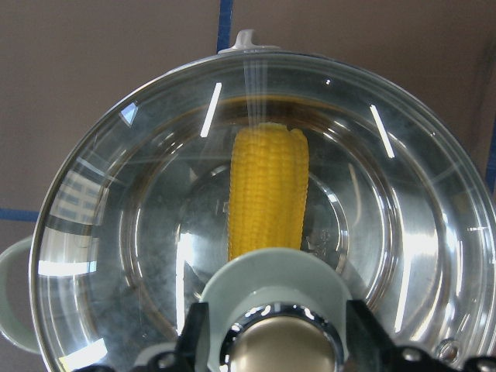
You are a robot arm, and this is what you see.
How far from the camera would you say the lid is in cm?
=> Roughly 25.0 cm from the viewpoint.
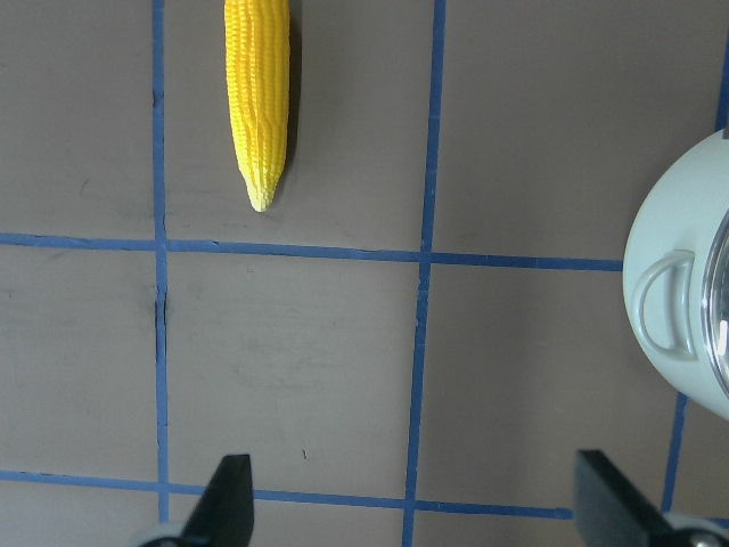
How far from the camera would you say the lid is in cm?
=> Roughly 33.3 cm from the viewpoint.
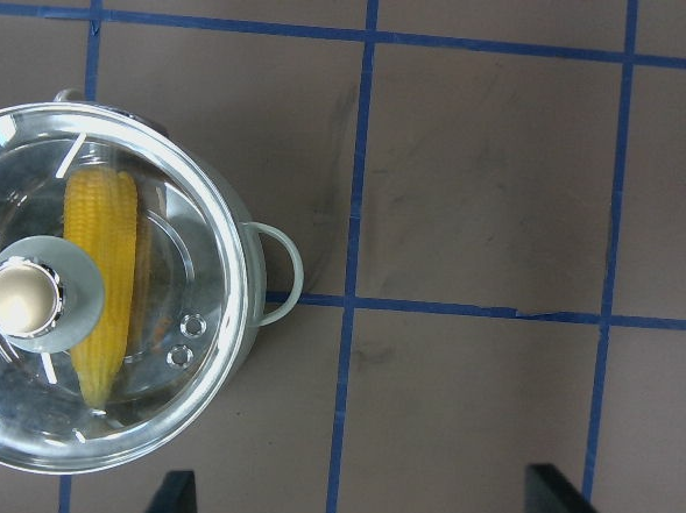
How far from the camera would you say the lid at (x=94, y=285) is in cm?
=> Roughly 31.6 cm from the viewpoint.
